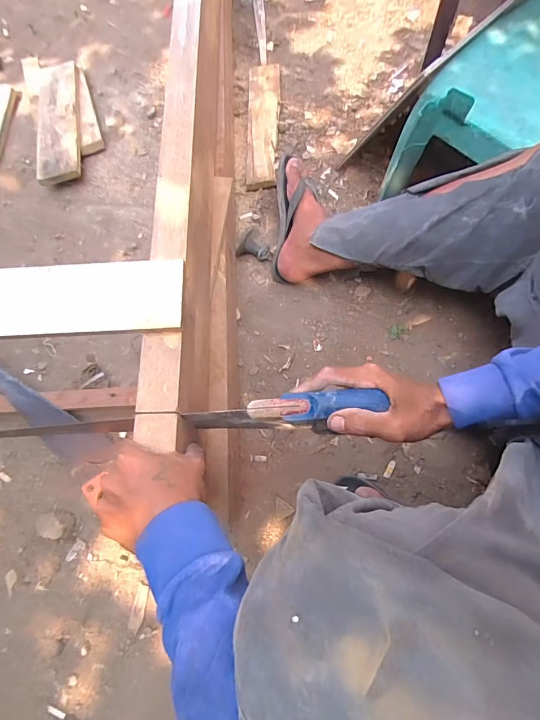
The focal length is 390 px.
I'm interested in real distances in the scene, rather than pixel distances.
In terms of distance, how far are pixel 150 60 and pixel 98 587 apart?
3.775 feet

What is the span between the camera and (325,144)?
860 mm

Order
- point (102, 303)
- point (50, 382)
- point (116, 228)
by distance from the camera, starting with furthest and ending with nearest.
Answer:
point (116, 228), point (50, 382), point (102, 303)

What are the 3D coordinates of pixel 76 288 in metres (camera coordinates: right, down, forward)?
(-0.225, -0.083, 0.455)

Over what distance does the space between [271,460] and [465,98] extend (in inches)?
24.10

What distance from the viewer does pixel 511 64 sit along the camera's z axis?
23.64 inches

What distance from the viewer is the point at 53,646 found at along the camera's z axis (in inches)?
23.53

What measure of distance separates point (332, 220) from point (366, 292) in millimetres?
159

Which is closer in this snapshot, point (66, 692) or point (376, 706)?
point (376, 706)

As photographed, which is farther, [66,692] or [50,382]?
[50,382]

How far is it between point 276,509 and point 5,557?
455 millimetres

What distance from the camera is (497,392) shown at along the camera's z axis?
1.226ft

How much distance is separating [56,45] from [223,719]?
4.457ft

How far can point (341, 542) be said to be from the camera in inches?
6.71

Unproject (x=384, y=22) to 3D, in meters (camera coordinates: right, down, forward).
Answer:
(0.284, -0.839, 0.972)

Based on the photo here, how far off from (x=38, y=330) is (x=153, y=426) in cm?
17.5

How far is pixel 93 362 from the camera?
75.0 cm

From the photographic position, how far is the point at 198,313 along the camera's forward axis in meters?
0.537

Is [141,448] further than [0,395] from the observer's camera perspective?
No

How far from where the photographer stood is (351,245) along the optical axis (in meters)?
0.655

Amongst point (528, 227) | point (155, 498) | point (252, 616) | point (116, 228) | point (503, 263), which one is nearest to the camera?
point (252, 616)

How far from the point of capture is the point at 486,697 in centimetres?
15.2

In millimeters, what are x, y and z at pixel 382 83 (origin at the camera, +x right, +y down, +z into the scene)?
(259, -638, 905)
